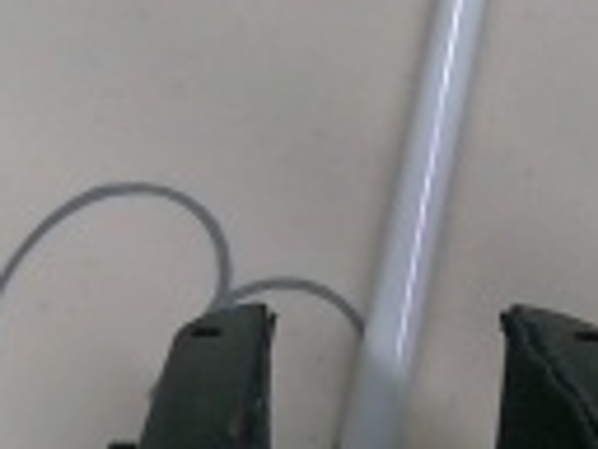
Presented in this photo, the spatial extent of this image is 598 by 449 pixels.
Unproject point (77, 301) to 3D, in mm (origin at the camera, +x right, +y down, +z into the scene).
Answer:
(-28, 10, 128)

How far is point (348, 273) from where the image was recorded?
0.423 ft

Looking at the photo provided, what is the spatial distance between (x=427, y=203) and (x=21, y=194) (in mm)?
52

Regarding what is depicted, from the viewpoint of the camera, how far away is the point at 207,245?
5.11 inches

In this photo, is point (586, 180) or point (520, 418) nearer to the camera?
point (520, 418)

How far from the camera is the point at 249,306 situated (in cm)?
12.2

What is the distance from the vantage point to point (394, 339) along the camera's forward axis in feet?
0.416

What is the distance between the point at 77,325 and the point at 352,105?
4.5 cm

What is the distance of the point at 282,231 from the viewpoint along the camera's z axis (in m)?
0.130

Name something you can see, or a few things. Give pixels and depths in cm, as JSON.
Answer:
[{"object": "white chopstick", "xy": [432, 189], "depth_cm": 13.1}]

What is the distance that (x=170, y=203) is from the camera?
13.1 centimetres

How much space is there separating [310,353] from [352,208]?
19mm

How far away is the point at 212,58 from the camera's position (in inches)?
5.34

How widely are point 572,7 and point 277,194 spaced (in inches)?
1.83

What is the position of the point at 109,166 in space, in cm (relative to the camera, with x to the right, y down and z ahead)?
(-2.4, -0.7, 13.2)

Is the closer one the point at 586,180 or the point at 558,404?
the point at 558,404

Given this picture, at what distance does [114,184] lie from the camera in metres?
0.131
